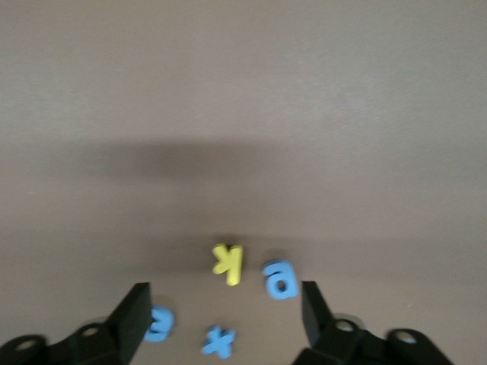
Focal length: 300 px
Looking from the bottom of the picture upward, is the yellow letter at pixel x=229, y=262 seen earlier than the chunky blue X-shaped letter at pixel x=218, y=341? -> no
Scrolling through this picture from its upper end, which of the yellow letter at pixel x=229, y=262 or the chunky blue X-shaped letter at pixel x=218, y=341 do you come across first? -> the yellow letter
